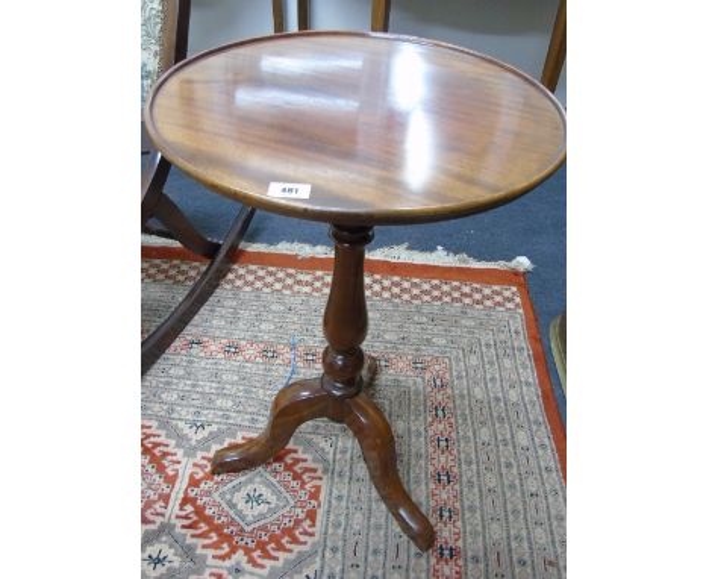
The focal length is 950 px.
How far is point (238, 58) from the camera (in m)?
1.402
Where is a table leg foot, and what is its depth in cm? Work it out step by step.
Position in the image: (387, 469)
Edge pixels: (353, 397), (424, 550)
Span in the image = sqrt((424 - 353)^2 + (550 - 397)^2) = 169 px
True span ≈ 25.6 cm
Distance from the camera = focal length * true span / span in the image = 950 * 25.6 / 169 = 143.9 cm
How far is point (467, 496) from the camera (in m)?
1.503
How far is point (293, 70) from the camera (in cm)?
137.7
